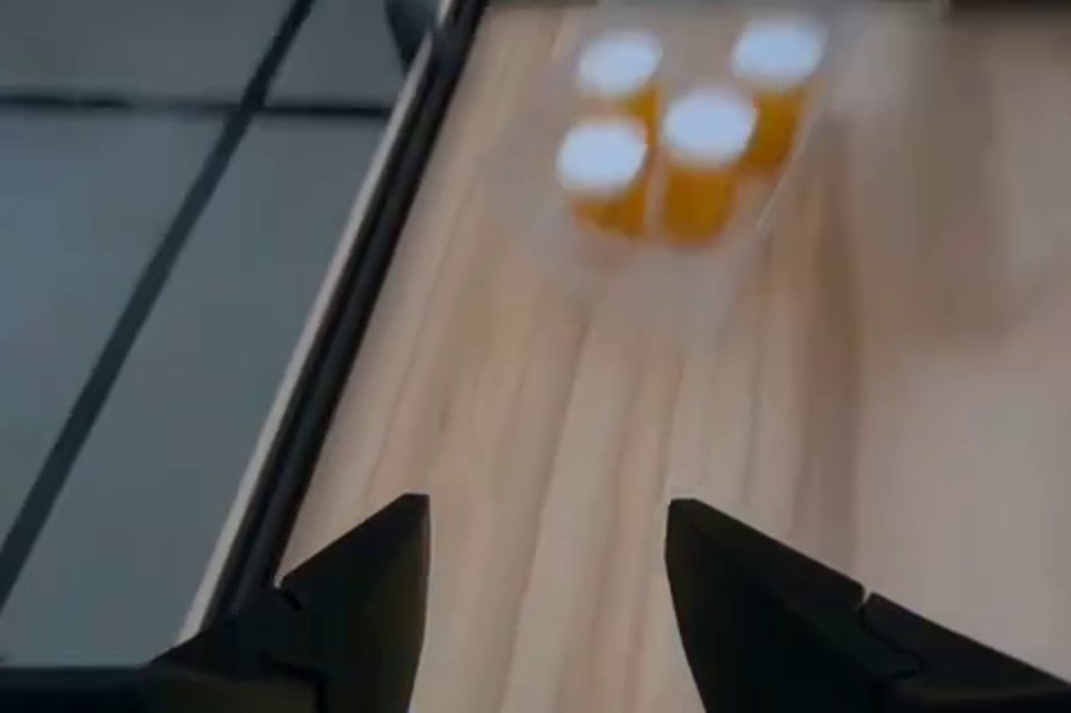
### After a left-right mirror of this image, would the pale amber medicine bottle at [707, 127] sit in the right or left half? Format: JSON
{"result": "left"}

### Would the right arm have the shorter reach to the pale amber medicine bottle at [707, 127], if arms stood at the photo's left and right edges? Format: JSON
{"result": "yes"}

